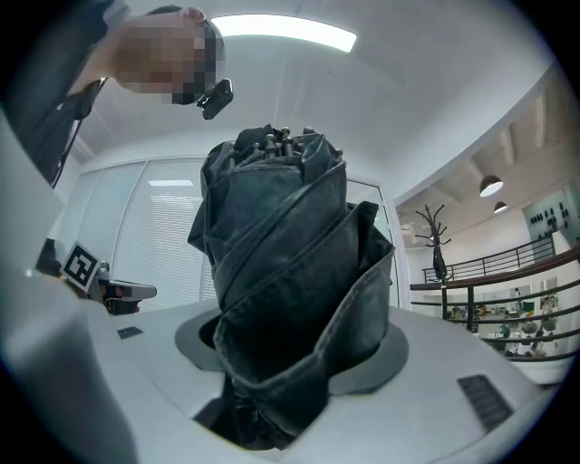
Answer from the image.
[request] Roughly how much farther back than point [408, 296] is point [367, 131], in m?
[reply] 0.65 m.
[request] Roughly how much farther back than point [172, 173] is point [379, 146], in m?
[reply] 0.67 m.
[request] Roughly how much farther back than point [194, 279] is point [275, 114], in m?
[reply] 0.52 m.
